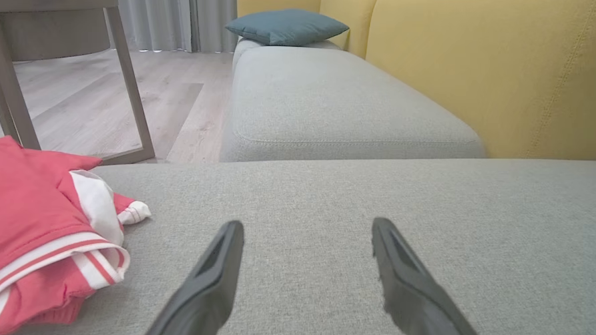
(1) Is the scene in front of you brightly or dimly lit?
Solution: Brightly lit
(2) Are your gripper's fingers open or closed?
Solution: Open
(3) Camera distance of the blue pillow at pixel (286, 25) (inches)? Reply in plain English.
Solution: Depth: 65.4 inches.
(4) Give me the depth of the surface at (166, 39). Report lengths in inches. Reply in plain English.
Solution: I'd estimate 138.5 inches.
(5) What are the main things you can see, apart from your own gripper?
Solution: Sofa, pillow, clothing, chair, floor, curtain
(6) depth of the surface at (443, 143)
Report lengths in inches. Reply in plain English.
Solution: About 26.3 inches from the camera.
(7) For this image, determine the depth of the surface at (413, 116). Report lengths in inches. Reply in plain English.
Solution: 28.3 inches or so.
